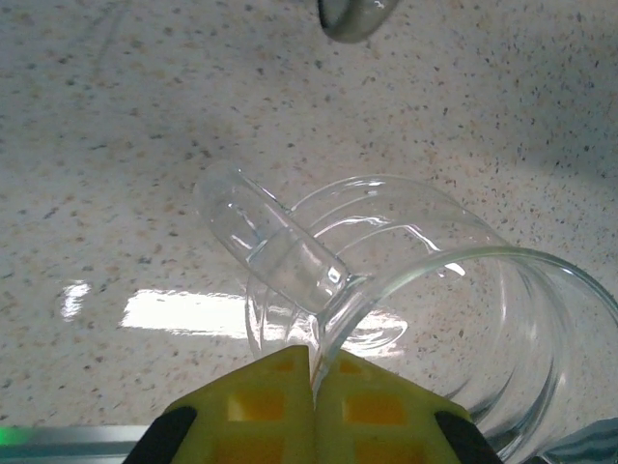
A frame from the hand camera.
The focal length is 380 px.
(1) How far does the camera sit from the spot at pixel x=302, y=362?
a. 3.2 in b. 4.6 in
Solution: a.
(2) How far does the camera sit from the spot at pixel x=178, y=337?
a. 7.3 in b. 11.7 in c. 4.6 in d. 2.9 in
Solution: a.
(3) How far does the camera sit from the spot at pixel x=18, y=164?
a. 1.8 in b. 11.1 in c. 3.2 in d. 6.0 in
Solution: d.
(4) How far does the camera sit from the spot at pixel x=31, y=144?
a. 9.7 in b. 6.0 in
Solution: b.
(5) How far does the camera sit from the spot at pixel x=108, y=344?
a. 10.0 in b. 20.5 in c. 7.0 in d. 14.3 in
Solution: c.
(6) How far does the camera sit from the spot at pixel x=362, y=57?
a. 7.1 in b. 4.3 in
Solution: a.
